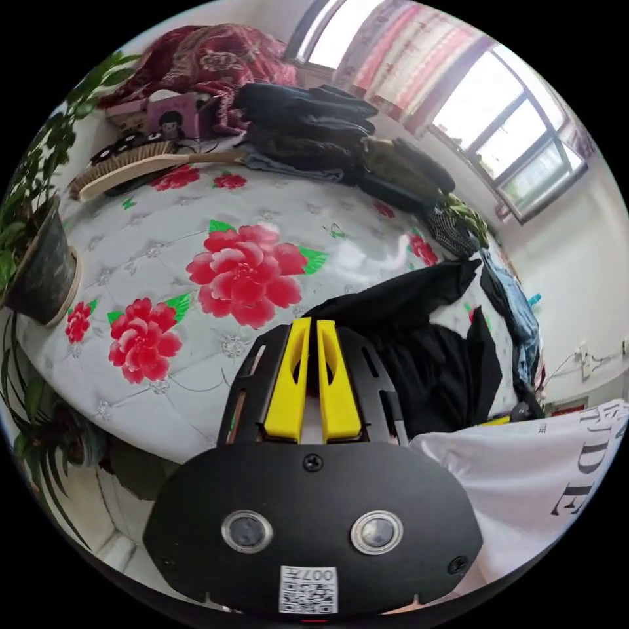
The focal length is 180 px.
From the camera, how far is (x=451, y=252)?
2.251ft

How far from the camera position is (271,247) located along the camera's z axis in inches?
13.97

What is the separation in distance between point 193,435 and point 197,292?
0.229m

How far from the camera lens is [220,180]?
1.237 ft

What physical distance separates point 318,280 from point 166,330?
0.964ft

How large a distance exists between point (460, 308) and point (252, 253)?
0.687 m

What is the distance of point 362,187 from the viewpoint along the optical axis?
0.575 metres

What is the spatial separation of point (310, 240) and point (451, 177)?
1.801ft

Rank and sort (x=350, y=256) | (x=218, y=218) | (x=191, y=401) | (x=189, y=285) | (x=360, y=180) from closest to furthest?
(x=191, y=401) → (x=189, y=285) → (x=218, y=218) → (x=350, y=256) → (x=360, y=180)

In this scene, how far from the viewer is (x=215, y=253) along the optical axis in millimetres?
310

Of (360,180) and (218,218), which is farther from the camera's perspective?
(360,180)

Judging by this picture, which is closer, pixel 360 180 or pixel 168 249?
pixel 168 249

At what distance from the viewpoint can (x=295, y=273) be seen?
1.159 ft

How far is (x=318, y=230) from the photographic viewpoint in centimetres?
41.8

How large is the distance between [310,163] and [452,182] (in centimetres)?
47.2

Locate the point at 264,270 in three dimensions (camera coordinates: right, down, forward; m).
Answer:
(-0.096, -0.091, 0.333)

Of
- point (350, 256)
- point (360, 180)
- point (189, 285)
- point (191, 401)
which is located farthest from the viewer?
point (360, 180)

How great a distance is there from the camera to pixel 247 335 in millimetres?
286

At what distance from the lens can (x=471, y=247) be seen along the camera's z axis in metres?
0.631

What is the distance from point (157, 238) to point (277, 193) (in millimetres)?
318

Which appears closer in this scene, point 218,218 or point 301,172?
point 218,218

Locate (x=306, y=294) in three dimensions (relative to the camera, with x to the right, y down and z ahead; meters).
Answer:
(-0.017, -0.047, 0.346)

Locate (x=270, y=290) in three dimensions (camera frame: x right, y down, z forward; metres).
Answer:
(-0.081, -0.052, 0.324)
